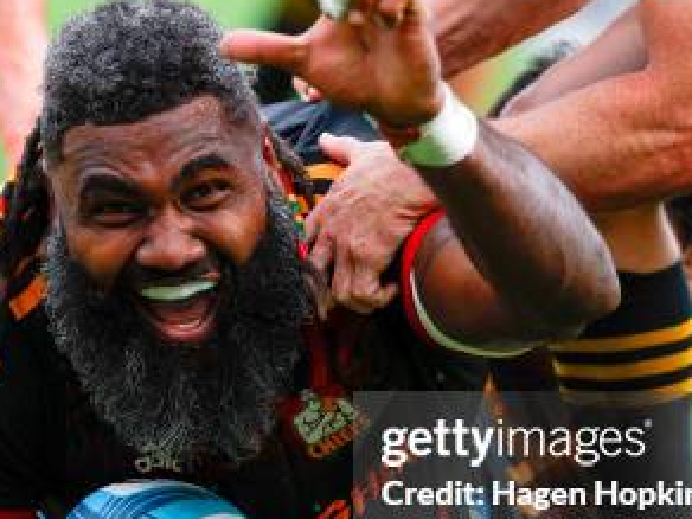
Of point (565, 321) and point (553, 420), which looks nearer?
point (565, 321)

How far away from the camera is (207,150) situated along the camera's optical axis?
8.21 m

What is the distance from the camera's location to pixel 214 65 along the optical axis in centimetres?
838

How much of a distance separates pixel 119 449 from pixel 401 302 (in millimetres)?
570

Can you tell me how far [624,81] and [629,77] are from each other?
20mm

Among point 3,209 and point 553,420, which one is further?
point 553,420

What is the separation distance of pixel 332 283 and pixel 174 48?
1.64ft

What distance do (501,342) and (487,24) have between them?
223 cm

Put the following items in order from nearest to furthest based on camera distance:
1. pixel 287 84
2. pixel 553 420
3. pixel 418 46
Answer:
pixel 418 46
pixel 553 420
pixel 287 84

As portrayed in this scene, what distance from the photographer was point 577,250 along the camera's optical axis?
7988mm

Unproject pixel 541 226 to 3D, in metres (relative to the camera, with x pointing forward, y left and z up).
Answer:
(7.80, -0.30, 0.05)

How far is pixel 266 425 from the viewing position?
8.65 metres

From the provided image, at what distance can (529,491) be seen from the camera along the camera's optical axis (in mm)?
10774

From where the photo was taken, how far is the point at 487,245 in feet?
25.5

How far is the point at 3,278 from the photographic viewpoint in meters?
8.82

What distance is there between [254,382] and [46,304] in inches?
15.6

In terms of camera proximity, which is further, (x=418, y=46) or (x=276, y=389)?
(x=276, y=389)

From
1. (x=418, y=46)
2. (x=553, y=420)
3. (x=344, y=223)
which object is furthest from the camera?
(x=553, y=420)

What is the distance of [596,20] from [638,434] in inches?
273

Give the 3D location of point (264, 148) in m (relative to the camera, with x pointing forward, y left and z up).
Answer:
(8.66, 0.14, 0.19)

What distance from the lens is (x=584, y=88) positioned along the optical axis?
28.8ft

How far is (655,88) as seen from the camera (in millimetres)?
8447

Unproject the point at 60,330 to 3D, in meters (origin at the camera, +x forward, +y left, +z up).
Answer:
(8.55, 0.48, -0.12)
